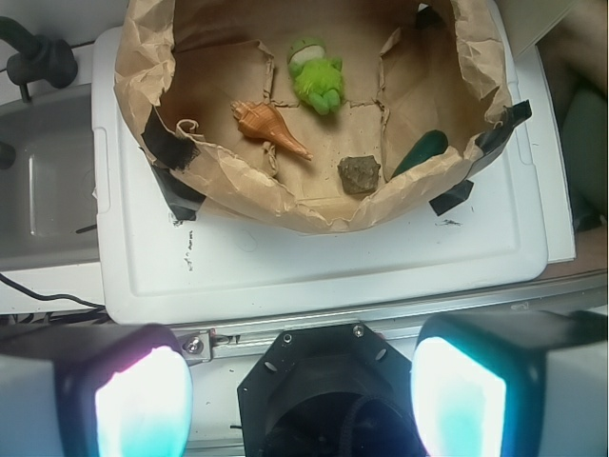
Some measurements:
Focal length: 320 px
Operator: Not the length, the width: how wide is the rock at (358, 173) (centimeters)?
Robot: 3.3 centimeters
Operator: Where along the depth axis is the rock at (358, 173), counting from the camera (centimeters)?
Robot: 27.3 centimeters
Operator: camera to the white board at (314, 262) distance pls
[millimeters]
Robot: 285 millimeters
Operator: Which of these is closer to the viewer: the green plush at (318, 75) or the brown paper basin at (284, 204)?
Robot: the brown paper basin
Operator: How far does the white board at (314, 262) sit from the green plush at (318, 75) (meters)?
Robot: 0.162 meters
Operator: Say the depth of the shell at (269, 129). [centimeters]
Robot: 26.3 centimeters
